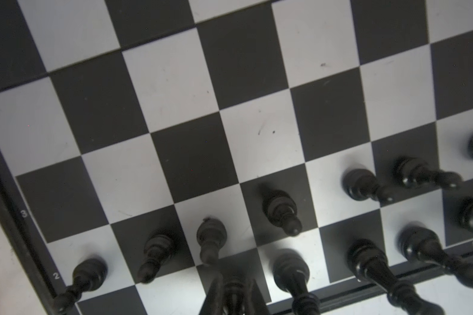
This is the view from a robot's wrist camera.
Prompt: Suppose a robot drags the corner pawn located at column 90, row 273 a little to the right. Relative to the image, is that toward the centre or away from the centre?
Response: toward the centre

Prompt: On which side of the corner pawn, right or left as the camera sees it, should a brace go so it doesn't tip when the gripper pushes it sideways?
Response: left

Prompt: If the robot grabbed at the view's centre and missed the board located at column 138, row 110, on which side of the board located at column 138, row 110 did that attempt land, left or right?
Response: right

